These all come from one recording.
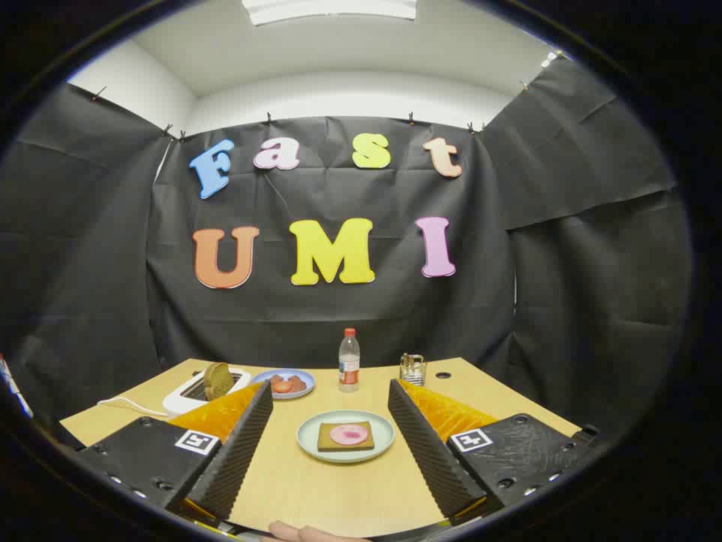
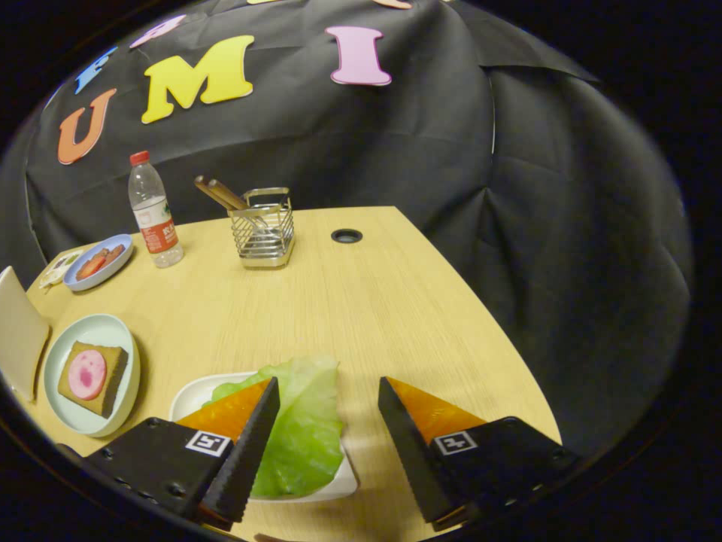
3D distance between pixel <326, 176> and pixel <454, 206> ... 17 inches
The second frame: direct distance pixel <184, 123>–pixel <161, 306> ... 23 inches
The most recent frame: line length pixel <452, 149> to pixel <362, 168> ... 12 inches
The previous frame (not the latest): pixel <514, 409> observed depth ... 17 inches
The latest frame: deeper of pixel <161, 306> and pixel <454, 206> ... pixel <454, 206>
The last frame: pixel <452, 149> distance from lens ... 24 inches
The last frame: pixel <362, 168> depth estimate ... 25 inches
